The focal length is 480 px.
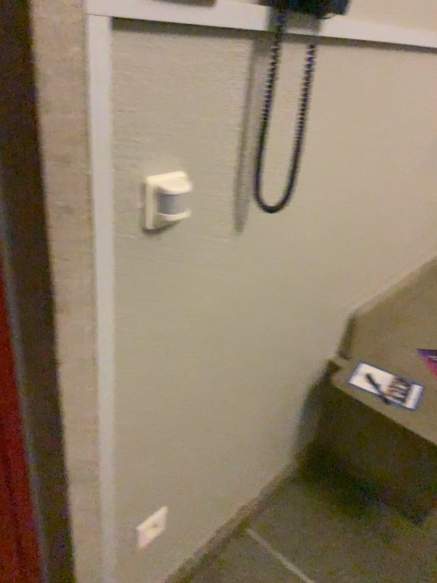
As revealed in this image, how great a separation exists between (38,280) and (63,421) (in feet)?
0.81

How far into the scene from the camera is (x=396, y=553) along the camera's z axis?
1.51m

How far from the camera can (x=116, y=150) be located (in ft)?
2.19

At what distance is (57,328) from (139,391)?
10.9 inches

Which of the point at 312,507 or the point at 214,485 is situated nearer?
the point at 214,485

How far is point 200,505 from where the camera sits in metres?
1.32

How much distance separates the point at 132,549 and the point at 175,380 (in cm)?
45

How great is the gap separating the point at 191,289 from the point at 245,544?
99cm

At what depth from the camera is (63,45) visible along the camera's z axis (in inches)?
20.7

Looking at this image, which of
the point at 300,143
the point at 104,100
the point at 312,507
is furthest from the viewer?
the point at 312,507

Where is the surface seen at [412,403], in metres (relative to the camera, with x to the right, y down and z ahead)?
(0.58, 0.35, 1.44)

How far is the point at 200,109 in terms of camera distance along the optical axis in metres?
0.75

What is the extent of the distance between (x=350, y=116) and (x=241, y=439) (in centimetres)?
88

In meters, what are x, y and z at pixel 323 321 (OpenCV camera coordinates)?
(0.32, 0.11, 1.46)

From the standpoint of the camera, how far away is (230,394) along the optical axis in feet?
3.91

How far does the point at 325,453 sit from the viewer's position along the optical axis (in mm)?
1795

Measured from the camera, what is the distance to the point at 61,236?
2.04ft

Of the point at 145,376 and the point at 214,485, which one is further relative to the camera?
the point at 214,485

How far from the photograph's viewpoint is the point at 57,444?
0.79 meters

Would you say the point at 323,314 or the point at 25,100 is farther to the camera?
the point at 323,314

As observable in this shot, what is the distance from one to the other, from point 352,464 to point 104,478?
1.12 m

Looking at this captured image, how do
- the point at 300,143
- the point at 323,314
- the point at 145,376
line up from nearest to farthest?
the point at 145,376, the point at 300,143, the point at 323,314

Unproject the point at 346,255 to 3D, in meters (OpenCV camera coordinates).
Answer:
(0.37, -0.09, 1.39)
